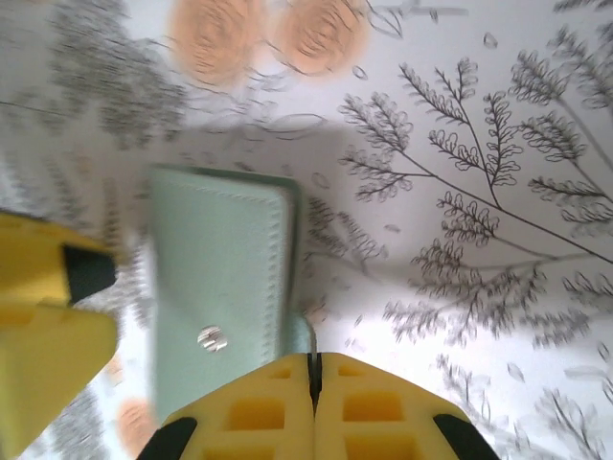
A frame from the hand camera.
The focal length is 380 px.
1. Distance between the surface at column 129, row 338 and the surface at column 250, row 203 please
(Unit: inches) Round it.
5
2. How far away does the surface at column 250, row 203 sit from the point where this was shot, in inches? Round it.
4
3. From the camera, how far is the surface at column 306, row 83, in inches? Round it.
5
